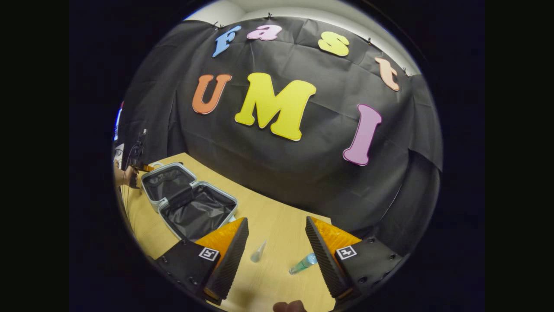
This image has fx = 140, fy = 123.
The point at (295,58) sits 556 mm from the camera.
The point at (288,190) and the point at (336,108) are 509 mm apart.
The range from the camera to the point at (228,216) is 429 mm.
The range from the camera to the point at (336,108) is 540 mm.
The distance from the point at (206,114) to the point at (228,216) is 726 mm.
